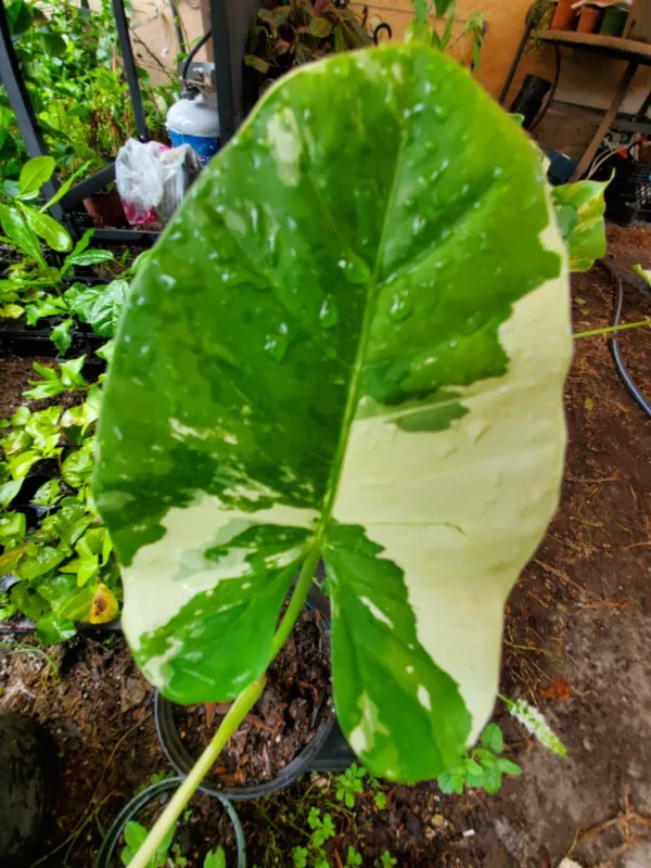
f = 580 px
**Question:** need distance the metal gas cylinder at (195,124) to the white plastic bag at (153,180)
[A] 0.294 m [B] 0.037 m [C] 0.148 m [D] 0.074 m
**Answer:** [A]

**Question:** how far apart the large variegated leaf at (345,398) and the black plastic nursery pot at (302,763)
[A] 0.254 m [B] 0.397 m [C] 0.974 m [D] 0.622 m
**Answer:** [D]

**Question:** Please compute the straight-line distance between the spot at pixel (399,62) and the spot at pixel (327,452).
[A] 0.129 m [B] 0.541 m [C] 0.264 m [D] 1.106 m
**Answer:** [C]

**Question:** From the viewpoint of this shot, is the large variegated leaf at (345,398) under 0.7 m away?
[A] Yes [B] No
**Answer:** [A]

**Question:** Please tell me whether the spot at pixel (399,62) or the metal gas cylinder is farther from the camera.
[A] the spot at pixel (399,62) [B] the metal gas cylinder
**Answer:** [B]

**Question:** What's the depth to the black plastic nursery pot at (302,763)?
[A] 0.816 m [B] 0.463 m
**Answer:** [A]

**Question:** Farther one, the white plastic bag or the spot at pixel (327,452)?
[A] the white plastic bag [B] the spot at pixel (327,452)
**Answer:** [A]

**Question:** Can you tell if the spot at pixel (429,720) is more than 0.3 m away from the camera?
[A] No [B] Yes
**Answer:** [B]

